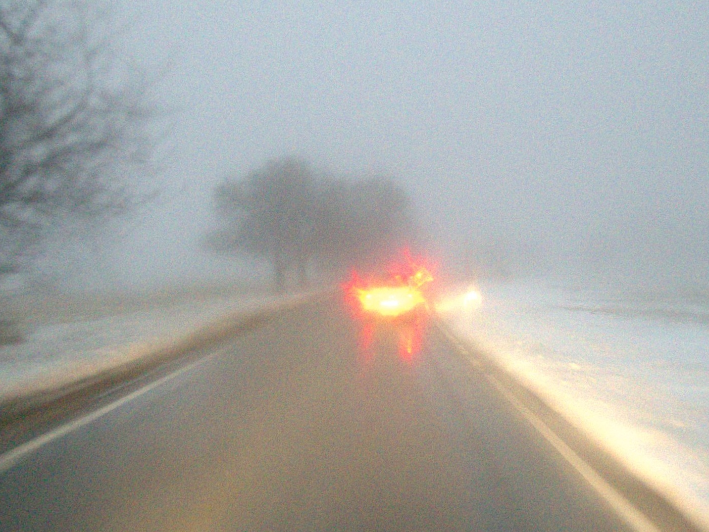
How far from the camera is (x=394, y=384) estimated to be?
1078 centimetres

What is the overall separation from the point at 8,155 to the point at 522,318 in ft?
53.2

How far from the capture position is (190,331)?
18.7 m

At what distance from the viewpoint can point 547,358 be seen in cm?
1279

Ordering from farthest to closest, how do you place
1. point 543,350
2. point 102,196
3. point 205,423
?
point 102,196
point 543,350
point 205,423

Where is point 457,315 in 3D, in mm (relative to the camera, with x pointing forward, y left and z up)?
(25374, -3234, -1456)

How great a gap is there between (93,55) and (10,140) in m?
3.31

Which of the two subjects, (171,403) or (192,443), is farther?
(171,403)

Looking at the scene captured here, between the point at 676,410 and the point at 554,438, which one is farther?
the point at 676,410

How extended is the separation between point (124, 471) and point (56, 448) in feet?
3.56

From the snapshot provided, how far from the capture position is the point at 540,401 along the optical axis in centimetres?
920

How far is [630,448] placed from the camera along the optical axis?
6750mm

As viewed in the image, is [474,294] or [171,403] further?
[474,294]

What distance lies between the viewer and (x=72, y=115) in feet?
47.2

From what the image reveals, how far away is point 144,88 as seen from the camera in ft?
49.0

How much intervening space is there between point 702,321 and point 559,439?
1861 cm

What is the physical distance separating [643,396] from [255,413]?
450cm

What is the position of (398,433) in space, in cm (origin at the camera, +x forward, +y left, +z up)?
(756, -41, -148)

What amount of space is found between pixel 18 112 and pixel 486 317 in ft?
46.8

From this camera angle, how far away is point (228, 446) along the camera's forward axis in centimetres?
698

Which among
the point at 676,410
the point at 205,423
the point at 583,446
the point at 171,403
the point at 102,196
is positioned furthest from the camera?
the point at 102,196

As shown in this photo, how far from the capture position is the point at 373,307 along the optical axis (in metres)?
23.9

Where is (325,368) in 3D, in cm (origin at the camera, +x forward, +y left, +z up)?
(1252, 44, -149)
